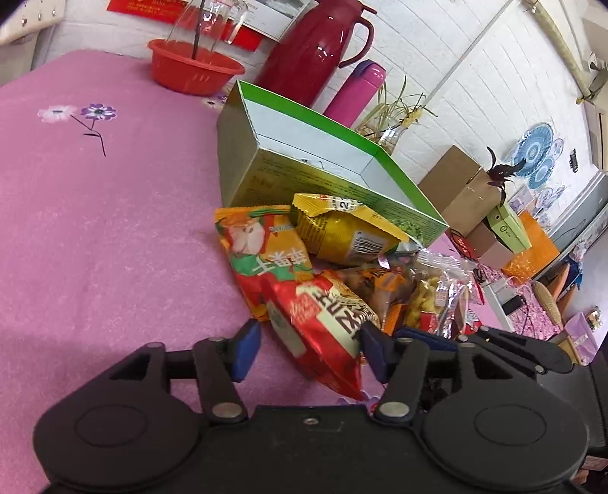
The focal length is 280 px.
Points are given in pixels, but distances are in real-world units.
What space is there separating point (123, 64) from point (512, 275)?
1.612 meters

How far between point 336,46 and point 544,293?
1977 millimetres

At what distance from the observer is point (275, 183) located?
0.703 feet

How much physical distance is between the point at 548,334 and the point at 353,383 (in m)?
1.650

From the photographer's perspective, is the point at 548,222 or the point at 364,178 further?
the point at 548,222

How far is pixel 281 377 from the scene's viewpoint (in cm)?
16.0

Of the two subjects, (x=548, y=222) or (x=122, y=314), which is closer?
(x=122, y=314)

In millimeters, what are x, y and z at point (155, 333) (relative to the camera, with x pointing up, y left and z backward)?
(-40, 85, -134)

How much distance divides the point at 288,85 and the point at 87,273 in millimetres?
478

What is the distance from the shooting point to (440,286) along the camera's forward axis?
0.203 metres

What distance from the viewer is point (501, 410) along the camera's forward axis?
0.051 metres

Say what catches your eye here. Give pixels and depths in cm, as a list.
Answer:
- red noodle-snack packet [323,323]: 13.9 cm

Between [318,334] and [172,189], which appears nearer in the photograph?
[318,334]

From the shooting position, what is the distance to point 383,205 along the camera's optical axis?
10.56 inches

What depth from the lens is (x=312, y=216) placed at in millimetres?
199

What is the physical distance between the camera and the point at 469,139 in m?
0.795

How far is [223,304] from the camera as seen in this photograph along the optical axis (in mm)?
172

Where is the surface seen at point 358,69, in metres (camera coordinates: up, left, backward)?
(0.354, -0.088, -0.434)
